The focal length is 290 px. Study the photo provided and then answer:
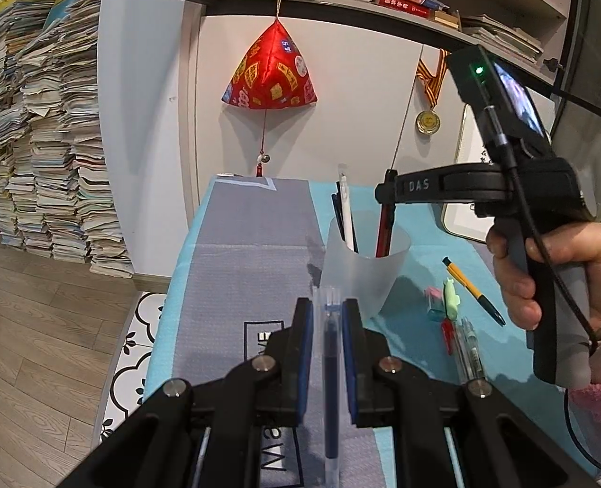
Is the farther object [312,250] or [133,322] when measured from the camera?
[133,322]

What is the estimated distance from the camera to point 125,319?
81.4 cm

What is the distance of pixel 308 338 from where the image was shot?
0.098 meters

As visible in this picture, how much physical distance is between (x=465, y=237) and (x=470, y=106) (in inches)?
14.23

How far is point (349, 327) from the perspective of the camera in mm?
100

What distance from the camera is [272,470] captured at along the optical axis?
168 mm

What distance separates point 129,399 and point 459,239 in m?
0.882

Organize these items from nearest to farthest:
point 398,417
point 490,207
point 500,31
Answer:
point 398,417, point 490,207, point 500,31

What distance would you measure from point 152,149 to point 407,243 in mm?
628

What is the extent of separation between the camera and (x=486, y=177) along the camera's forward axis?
0.385 feet

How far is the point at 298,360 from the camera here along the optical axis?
83 millimetres

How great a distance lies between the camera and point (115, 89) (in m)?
0.507

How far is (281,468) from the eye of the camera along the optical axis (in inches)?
6.69

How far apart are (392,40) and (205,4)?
0.442m

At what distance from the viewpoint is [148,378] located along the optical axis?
0.701 feet

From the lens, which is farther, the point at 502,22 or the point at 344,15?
the point at 502,22

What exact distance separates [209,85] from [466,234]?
62.9cm

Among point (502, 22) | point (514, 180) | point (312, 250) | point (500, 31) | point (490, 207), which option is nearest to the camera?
point (514, 180)

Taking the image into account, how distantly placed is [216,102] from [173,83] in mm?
125

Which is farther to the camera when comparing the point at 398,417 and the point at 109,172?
the point at 109,172

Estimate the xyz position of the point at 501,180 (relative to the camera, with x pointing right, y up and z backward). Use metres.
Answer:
(0.097, 0.031, -0.114)

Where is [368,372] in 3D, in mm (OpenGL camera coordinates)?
(19, -38, -77)

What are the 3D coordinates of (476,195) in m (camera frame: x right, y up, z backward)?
(0.085, 0.023, -0.122)
